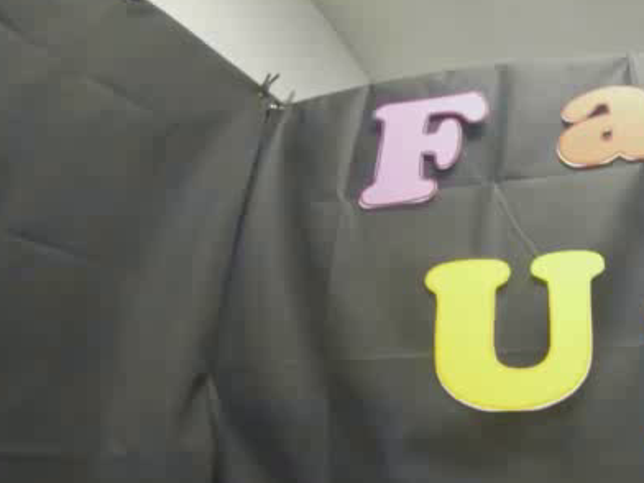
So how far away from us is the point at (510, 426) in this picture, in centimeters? ~84.6 cm
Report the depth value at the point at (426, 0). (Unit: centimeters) ~254.6 cm
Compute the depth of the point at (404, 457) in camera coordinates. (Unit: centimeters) ~92.2 cm
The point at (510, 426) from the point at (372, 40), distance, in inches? ~104.9 in
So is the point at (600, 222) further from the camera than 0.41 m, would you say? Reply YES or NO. YES
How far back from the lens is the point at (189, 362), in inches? ~45.4 in
